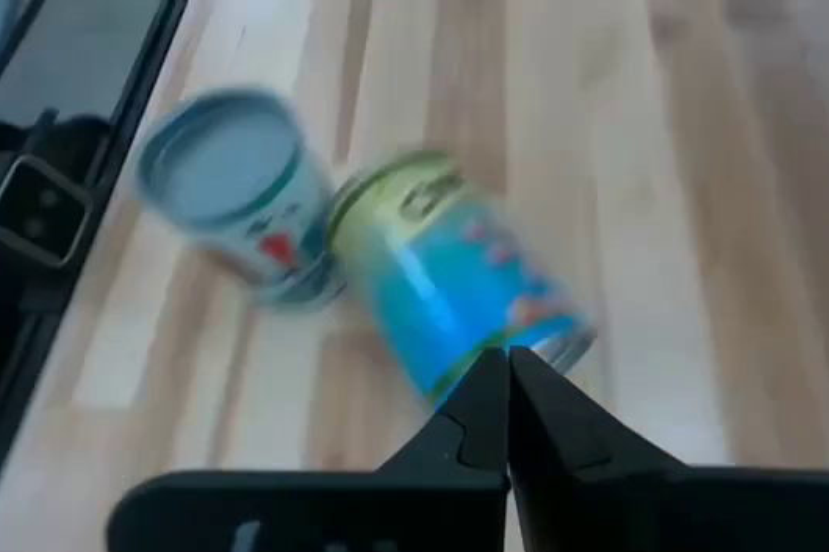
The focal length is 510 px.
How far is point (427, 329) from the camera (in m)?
0.181
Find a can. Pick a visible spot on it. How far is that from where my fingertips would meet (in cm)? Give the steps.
Where the fingertips would meet: at (506, 372), depth ~ 10.9 cm
Can: at (459, 296), depth ~ 17.9 cm
Ahead = object depth - fingertip depth = 17.9 - 10.9 = 7.0 cm
Right of the fingertips ~ -1.0 cm
Down from the fingertips ~ -1.5 cm
Straight-line distance = sqrt(ahead**2 + right**2 + down**2) = sqrt(7.0**2 + (-1.0)**2 + (-1.5)**2) = 7.2 cm
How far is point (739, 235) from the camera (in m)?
0.240
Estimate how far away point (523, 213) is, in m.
0.260
